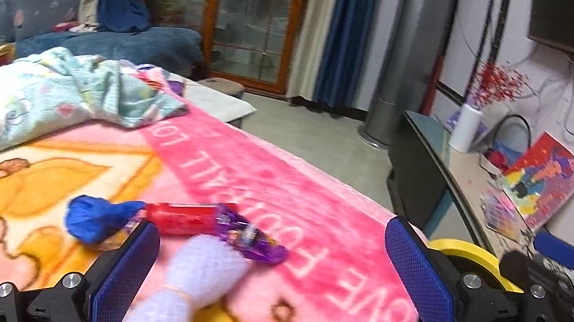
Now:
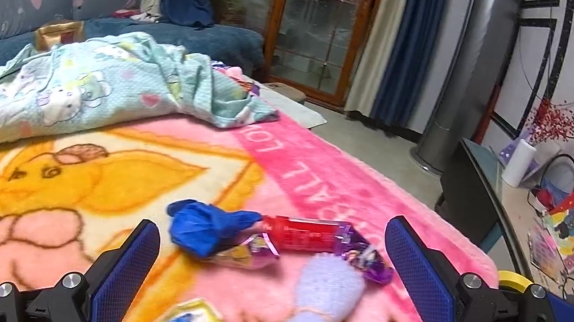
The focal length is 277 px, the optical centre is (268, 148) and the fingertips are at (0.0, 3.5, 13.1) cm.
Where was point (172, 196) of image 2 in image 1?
[76, 194]
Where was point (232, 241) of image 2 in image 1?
[118, 229]
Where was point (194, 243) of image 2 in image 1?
[81, 232]
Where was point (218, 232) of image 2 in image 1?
[100, 221]
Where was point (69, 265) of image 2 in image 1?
out of view
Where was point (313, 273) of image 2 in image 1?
[184, 254]
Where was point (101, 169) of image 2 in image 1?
[23, 179]
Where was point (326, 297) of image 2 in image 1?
[187, 276]
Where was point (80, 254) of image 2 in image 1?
[3, 253]
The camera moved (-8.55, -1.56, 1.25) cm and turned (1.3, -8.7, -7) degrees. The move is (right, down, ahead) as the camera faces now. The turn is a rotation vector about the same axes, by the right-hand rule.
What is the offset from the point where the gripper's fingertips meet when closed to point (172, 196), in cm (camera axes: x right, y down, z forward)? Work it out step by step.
Match in image 1: (76, 194)
Lens distortion: too large to triangulate
Estimated depth: about 29.1 cm
Right of the camera: about -10.6 cm
Down from the camera: about 5.3 cm
Offset = (right, down, depth) - fingertips = (-10.6, 5.3, 29.1) - (0.0, 3.5, 13.1) = (-10.6, 1.8, 16.0) cm
Would closing now pinch that exact spot? no
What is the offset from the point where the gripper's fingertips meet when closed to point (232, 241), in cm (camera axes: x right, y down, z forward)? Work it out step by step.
Match in image 1: (118, 229)
Lens distortion: too large to triangulate
Estimated depth: about 22.8 cm
Right of the camera: about -3.1 cm
Down from the camera: about 8.0 cm
Offset = (right, down, depth) - fingertips = (-3.1, 8.0, 22.8) - (0.0, 3.5, 13.1) = (-3.1, 4.5, 9.7) cm
Would closing now pinch that exact spot? no
